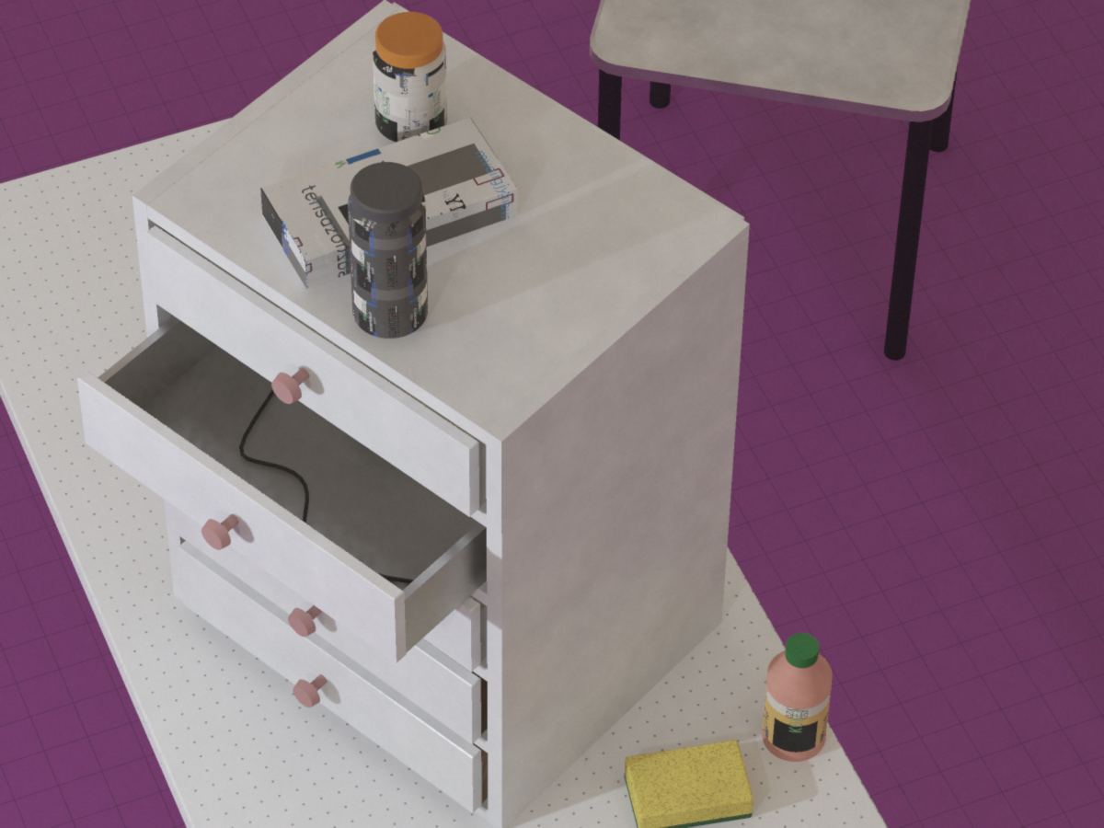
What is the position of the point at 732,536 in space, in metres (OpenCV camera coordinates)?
(0.222, 0.151, 4.817)

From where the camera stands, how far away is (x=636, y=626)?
3538 millimetres

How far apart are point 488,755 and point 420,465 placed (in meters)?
0.370

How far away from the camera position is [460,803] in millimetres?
3536

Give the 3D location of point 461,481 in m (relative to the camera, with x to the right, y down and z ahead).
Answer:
(-0.074, 0.055, 3.182)

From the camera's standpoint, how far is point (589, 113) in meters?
5.289

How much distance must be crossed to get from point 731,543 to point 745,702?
46.43 inches

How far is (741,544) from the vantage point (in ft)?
15.779

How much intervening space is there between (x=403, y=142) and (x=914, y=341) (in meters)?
1.839

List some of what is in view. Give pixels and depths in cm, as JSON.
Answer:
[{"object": "jar", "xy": [387, 250], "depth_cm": 310.6}, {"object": "sponge", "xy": [689, 786], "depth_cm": 353.8}]

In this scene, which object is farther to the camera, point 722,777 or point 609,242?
point 722,777

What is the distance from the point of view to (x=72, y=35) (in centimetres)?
537.8

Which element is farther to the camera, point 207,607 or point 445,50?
point 207,607

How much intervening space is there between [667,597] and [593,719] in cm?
13.1

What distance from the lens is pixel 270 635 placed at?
11.791 ft

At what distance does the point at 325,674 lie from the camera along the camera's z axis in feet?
11.701

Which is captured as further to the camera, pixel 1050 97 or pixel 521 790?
pixel 1050 97

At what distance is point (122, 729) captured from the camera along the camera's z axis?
4620 millimetres
